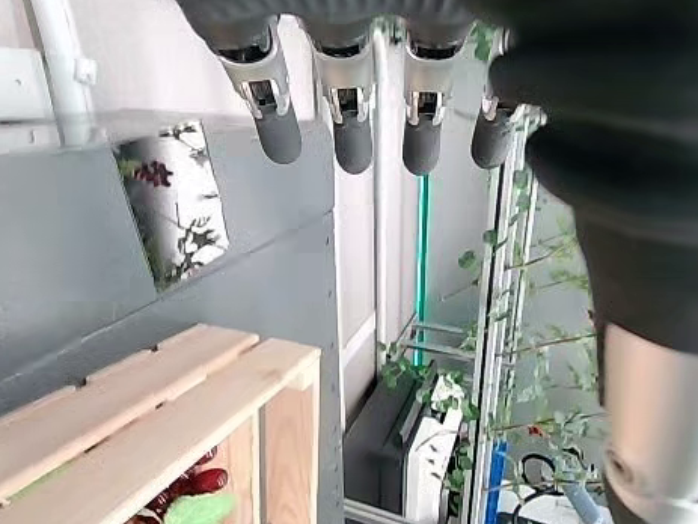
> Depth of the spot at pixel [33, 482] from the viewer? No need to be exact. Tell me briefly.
Estimated at 27 cm.
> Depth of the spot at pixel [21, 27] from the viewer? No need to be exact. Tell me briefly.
Estimated at 72 cm.
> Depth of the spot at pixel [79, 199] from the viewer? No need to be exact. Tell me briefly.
Estimated at 34 cm.
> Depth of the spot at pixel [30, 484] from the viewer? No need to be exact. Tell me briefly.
Estimated at 26 cm.
